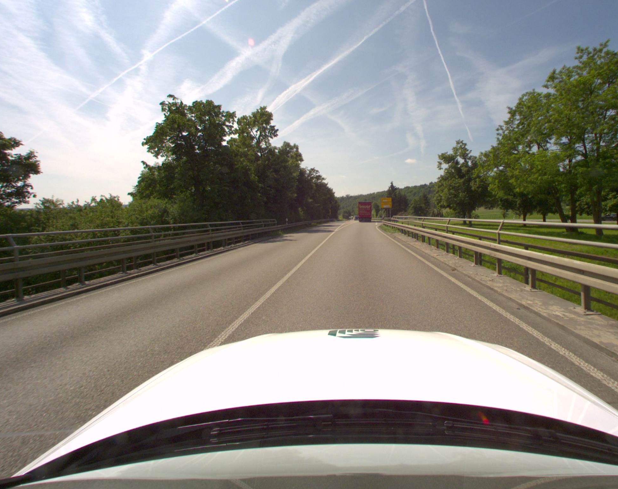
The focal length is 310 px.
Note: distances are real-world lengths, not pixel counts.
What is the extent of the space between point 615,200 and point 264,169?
144 ft

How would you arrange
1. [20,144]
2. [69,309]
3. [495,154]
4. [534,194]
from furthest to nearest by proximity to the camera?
[495,154] > [534,194] > [20,144] > [69,309]

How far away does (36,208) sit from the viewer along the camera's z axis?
57.2 ft

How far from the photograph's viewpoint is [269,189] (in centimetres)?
3163

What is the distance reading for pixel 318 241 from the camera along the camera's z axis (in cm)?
1754

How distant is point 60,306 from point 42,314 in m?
0.41

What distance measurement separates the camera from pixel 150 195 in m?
21.3

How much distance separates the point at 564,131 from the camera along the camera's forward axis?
23.8 metres

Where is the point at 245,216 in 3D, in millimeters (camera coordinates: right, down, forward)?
(-5105, -2365, 26308)

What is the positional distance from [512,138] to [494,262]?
26.7 meters

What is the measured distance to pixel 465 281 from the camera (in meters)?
6.54

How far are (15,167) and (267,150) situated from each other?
20234 mm

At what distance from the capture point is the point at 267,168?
1221 inches

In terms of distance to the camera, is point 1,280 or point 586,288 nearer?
point 586,288

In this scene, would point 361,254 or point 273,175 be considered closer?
point 361,254

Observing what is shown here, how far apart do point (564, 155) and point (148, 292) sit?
27755 millimetres

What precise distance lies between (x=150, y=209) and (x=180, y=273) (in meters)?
11.0

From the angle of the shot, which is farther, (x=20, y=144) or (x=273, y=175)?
(x=273, y=175)

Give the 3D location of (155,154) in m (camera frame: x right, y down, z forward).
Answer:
(-11.13, -6.62, 23.83)

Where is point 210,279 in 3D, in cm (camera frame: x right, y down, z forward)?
(-238, 82, 818)

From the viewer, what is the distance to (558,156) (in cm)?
2052

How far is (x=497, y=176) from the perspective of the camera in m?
29.9

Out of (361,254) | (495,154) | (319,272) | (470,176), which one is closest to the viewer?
(319,272)
